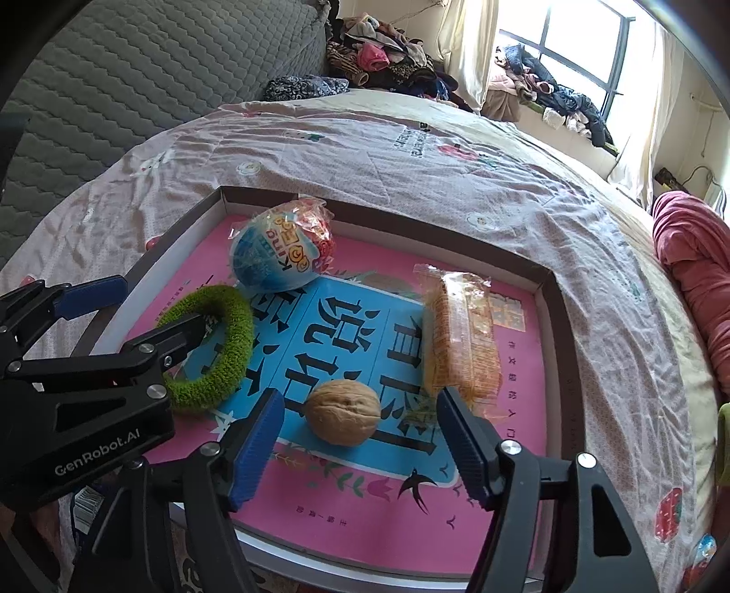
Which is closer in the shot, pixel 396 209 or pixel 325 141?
pixel 396 209

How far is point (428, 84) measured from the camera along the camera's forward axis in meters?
1.136

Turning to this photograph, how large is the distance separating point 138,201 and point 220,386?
307 mm

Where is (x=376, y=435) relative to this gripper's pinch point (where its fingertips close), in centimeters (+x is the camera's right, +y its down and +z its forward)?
(0.6, 2.4, 0.7)

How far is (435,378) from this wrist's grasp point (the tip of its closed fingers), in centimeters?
3.9

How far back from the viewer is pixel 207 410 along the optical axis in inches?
5.18

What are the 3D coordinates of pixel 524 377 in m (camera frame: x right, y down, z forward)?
(0.108, 0.039, 0.162)

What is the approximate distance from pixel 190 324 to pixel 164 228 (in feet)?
0.582

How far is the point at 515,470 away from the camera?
0.198 ft

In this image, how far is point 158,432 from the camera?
0.072 metres

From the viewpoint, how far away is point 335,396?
0.118 meters

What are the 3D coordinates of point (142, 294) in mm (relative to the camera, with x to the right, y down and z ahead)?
(-163, -18, 159)

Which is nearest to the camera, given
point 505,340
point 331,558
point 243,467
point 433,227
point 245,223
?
point 243,467

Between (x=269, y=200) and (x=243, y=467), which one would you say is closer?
(x=243, y=467)

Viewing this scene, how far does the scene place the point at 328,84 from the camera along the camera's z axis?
837mm

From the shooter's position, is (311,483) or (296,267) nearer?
(311,483)

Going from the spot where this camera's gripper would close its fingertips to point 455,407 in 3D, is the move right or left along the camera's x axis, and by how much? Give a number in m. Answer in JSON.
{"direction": "right", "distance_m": 0.033}

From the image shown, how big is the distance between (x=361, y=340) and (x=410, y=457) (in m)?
0.074

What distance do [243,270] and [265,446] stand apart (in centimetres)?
10.4

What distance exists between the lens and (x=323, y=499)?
11.3 centimetres

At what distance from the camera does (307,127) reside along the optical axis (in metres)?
0.399

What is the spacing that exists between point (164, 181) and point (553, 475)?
45.3 cm

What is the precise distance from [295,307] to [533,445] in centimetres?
17.5

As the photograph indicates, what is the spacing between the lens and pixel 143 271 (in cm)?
15.8

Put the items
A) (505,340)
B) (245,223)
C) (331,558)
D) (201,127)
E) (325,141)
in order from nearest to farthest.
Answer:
(331,558)
(245,223)
(505,340)
(325,141)
(201,127)

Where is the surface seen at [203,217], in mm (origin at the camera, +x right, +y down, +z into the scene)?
(-139, -89, 205)

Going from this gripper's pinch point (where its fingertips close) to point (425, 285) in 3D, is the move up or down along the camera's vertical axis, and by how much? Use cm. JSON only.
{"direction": "up", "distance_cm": 5.9}
